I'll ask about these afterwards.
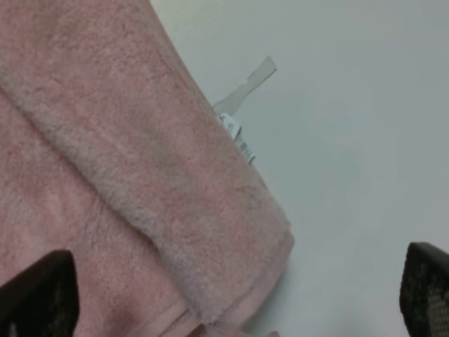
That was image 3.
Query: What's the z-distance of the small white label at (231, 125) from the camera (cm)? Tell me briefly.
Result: Approximately 20.4 centimetres.
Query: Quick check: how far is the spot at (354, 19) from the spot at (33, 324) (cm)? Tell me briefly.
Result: Straight line: 19.8 centimetres.
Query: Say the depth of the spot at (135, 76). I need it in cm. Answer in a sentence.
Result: It's roughly 16.0 centimetres from the lens.
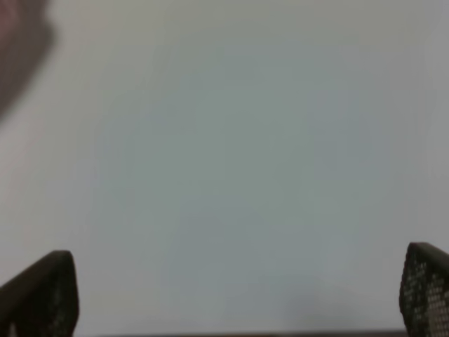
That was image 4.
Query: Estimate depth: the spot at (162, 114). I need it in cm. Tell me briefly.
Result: Somewhere near 32.5 centimetres.
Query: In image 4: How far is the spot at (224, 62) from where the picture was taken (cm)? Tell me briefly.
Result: 33.4 centimetres from the camera.
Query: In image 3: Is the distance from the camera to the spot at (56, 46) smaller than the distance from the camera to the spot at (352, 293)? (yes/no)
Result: Yes
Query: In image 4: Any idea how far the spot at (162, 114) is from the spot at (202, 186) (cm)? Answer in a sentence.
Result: I'd say 6.3 centimetres.
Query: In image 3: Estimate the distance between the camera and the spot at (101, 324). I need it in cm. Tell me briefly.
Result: Around 18.1 centimetres.
